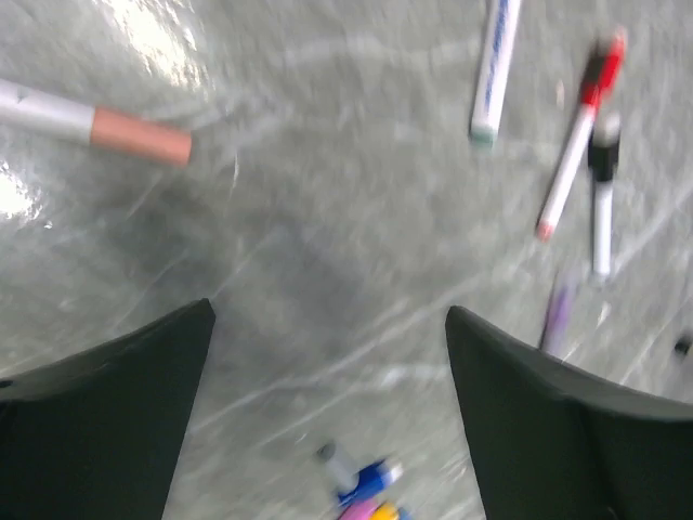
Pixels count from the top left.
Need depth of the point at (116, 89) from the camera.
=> Roughly 0.140 m
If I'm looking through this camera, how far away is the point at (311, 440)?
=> Roughly 0.229 m
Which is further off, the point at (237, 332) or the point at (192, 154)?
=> The point at (237, 332)
